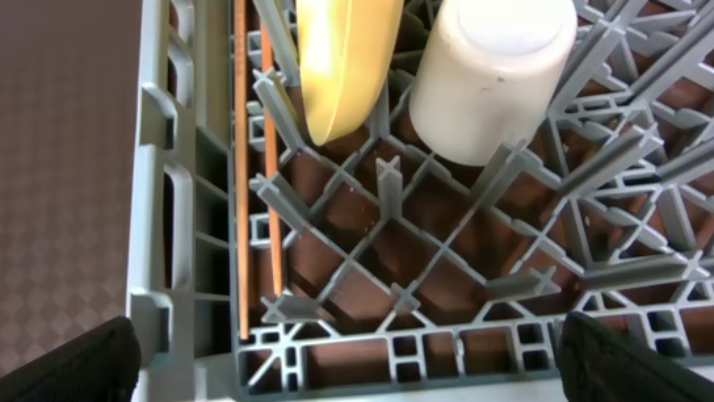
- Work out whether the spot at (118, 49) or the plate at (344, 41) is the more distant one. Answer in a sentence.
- Of the spot at (118, 49) and the plate at (344, 41), the more remote from the camera is the spot at (118, 49).
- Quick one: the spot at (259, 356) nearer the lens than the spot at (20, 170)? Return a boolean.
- true
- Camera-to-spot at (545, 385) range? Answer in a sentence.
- The spot at (545, 385) has a depth from the camera of 21.6 centimeters.
